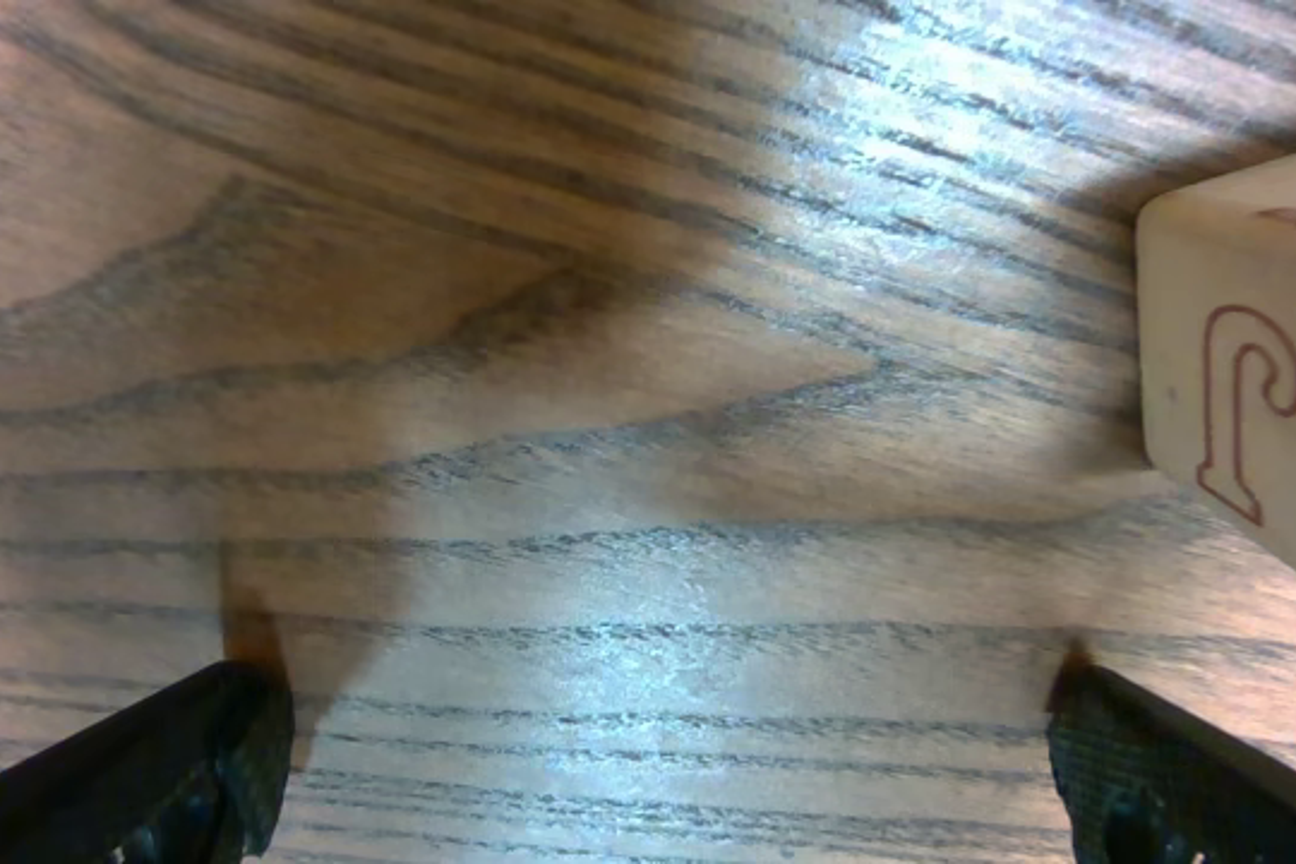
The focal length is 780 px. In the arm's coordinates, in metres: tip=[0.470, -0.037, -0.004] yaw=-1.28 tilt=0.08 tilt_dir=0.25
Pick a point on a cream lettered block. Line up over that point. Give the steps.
Cream lettered block: pixel (1290, 361)
Going straight down, the gripper lands at: (636, 704)
Error right in the picture: about 0.048 m
Error up in the picture: about 0.051 m
Picture right, in the arm's axes = (cos(yaw), sin(yaw)) = (cos(-1.28), sin(-1.28)) = (0.287, -0.958)
Picture up, in the arm's axes = (-sin(yaw), cos(yaw)) = (0.958, 0.287)
Move = error right * picture right + error up * picture up = 0.048 * (0.287, -0.958) + 0.051 * (0.958, 0.287) = (0.063, -0.031) m
New position = tip + move = (0.470, -0.037) + (0.063, -0.031) = (0.533, -0.068) m
Distance to move = sqrt(0.063^2 + (-0.031)^2) = 0.070 m
Already lined up (within 0.02 m)? 0.070 >= 0.02, so no
